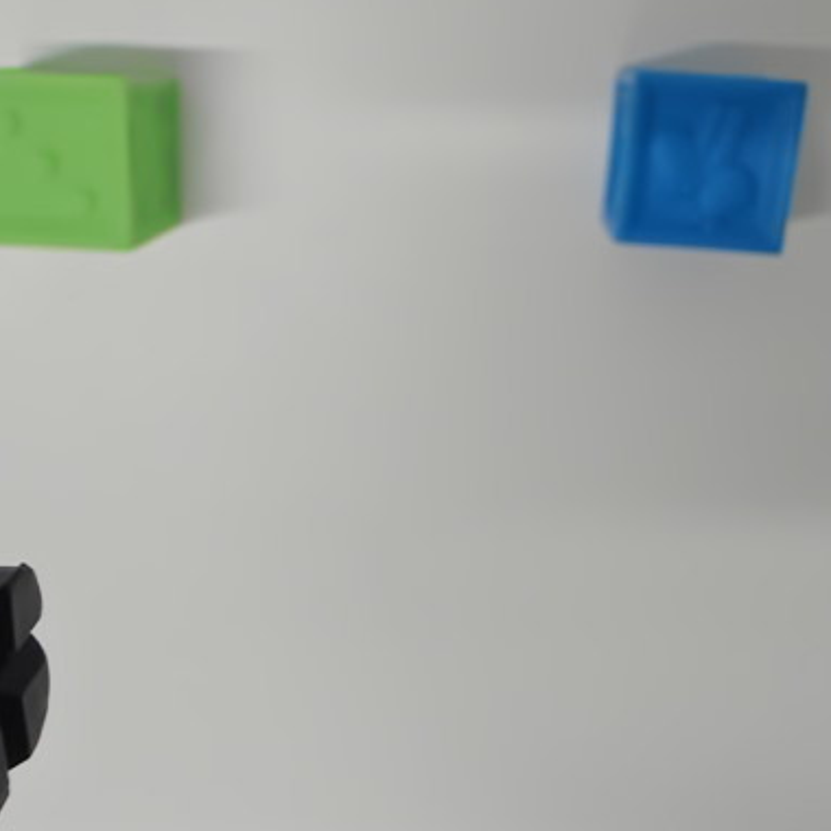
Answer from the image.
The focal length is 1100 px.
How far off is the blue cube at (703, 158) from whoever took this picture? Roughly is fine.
Approx. 35 centimeters
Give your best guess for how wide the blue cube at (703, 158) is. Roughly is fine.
Approx. 6 centimeters
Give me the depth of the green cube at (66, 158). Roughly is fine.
Approx. 35 centimeters
